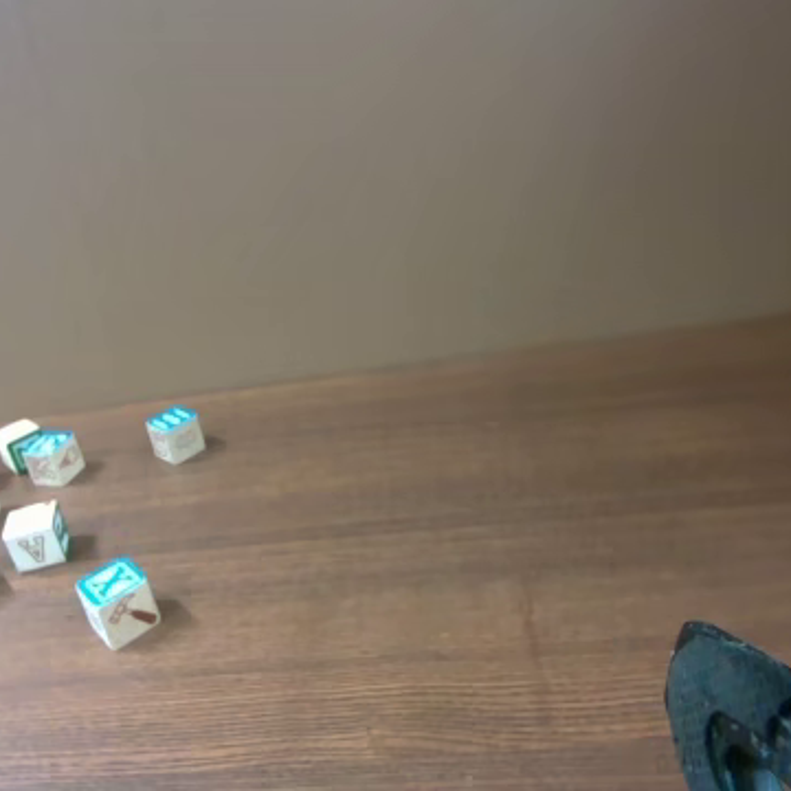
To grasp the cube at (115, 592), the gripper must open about 3 centimetres.
